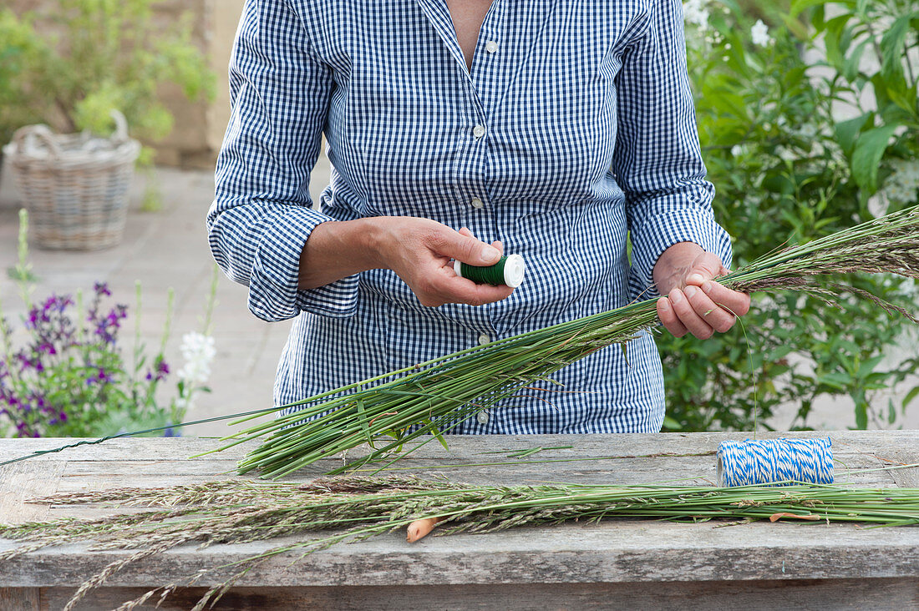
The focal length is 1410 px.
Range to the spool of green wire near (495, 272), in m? Approx. 1.28 m
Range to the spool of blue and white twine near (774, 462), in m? Approx. 1.28 m
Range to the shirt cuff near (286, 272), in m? Approx. 1.41 m
